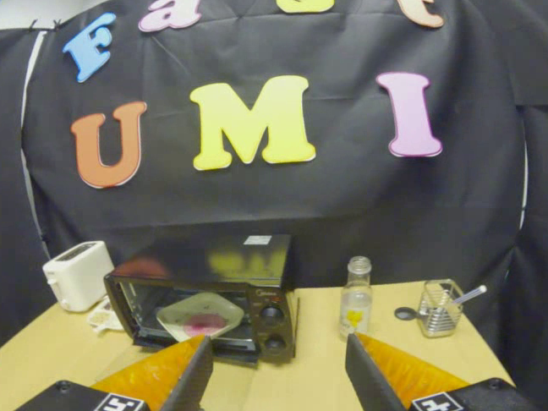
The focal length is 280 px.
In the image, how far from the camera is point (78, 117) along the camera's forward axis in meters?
0.73

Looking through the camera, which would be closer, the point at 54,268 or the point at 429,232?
the point at 54,268

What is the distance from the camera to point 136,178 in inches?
29.97

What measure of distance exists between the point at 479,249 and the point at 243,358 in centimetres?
80.9

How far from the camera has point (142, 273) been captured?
42.3cm

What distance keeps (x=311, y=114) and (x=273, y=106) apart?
11.2 centimetres

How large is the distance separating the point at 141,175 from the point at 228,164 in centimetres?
27.6

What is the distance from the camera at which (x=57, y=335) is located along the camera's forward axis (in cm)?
43.3

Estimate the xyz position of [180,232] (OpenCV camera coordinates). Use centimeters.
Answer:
(-28.3, 9.0, 78.1)

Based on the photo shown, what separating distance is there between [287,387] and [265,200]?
0.56 m

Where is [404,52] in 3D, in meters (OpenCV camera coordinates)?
(0.411, -0.574, 0.657)

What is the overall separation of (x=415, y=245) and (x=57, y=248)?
1.31 m

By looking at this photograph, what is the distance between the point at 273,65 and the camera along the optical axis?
0.73 meters

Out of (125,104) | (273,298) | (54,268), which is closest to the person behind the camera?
(273,298)

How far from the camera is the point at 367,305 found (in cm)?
43.2

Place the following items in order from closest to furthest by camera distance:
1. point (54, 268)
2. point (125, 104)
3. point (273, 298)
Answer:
1. point (273, 298)
2. point (54, 268)
3. point (125, 104)

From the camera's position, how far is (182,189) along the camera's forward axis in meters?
0.76

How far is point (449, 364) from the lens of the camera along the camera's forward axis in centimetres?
32.6

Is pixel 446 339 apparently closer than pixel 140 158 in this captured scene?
Yes

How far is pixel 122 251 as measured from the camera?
80.8 cm

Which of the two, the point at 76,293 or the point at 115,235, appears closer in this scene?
the point at 76,293

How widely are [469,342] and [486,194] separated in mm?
548

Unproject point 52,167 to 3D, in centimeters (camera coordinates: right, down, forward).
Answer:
(-85.0, -19.9, 76.6)
